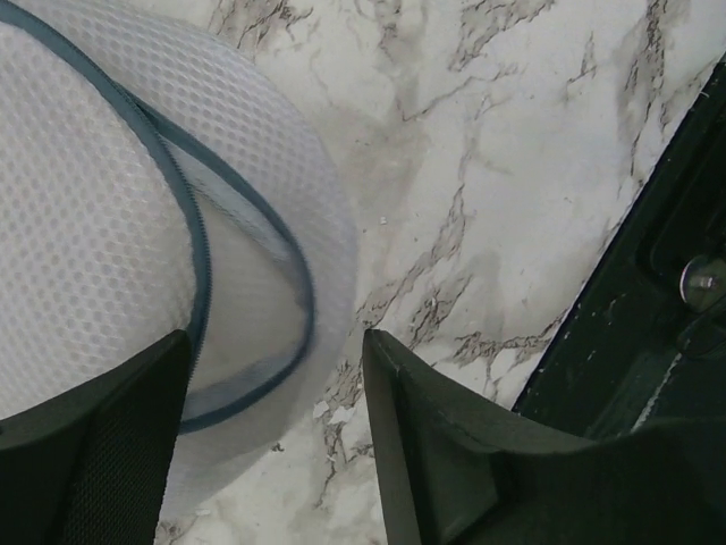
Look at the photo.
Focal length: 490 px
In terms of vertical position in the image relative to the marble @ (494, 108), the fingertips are further down.
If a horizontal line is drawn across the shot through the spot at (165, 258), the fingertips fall below it.
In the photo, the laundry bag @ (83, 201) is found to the left of the gripper.
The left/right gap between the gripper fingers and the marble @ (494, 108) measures 0.10 m right.
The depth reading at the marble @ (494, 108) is 0.22 m.
